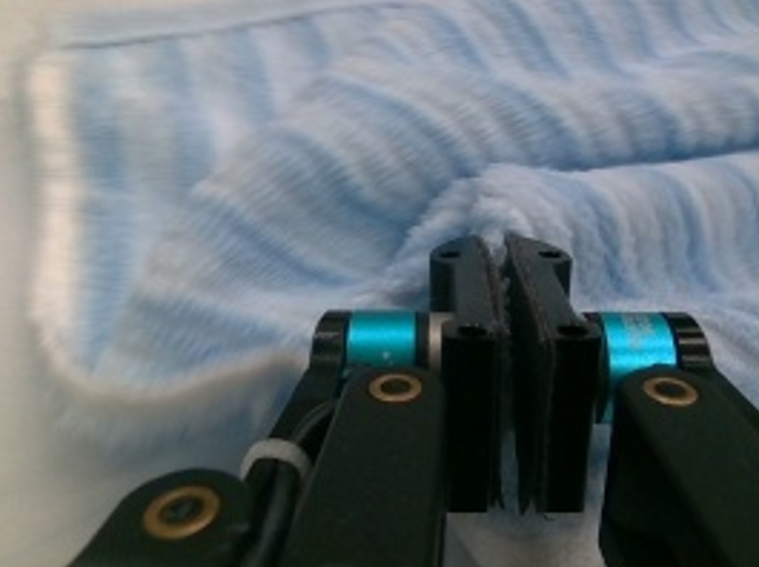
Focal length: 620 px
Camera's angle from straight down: 33°
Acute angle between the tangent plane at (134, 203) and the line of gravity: 90°
